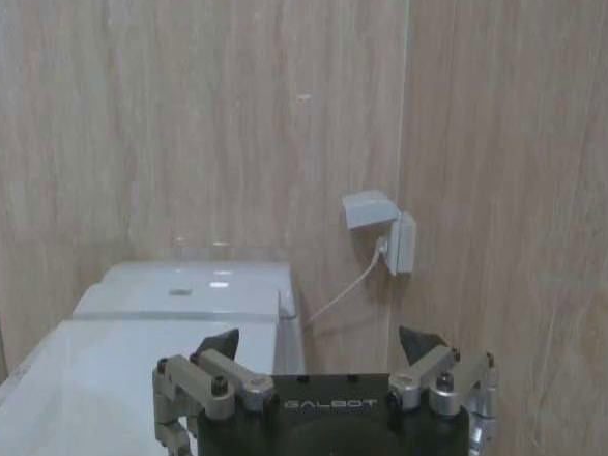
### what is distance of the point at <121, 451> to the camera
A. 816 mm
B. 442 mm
B.

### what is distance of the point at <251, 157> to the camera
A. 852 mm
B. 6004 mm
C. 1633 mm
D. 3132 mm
A.

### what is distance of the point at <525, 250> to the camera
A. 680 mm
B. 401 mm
B.

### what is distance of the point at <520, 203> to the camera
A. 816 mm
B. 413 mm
B.

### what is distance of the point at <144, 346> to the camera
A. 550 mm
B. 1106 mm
A.

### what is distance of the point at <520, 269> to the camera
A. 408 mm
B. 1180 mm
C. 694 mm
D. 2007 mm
A.

